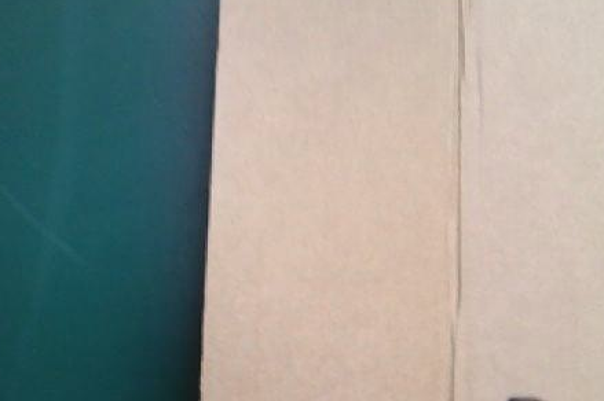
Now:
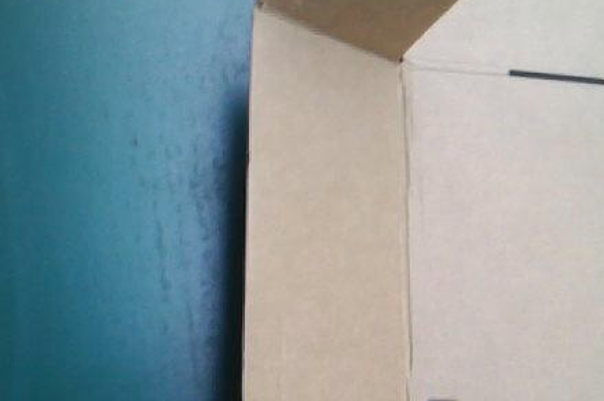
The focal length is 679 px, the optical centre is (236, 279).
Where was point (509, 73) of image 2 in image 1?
out of view
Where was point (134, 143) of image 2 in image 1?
out of view
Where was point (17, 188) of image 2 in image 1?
out of view
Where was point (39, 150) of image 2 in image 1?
out of view
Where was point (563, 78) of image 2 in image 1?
out of view
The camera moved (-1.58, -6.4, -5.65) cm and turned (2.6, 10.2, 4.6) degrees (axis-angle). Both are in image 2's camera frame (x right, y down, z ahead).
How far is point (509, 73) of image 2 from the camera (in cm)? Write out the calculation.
In image 1: out of view, so can't triangulate
Depth by eye ≈ 37.2 cm
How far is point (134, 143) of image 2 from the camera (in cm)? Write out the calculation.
In image 1: out of view, so can't triangulate
Depth by eye ≈ 33.9 cm
